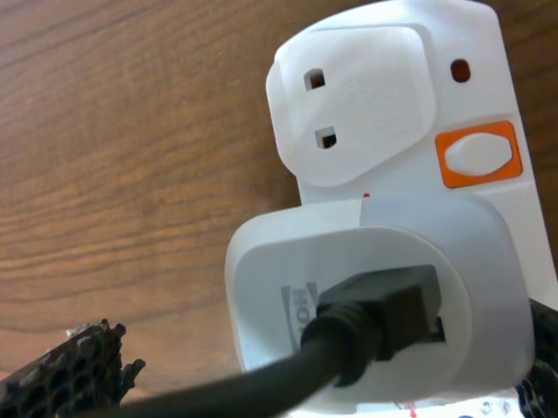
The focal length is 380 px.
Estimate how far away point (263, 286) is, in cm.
8.5
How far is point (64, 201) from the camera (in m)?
0.193
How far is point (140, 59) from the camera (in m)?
0.172
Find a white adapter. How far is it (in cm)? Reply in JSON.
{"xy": [402, 145], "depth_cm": 10.3}
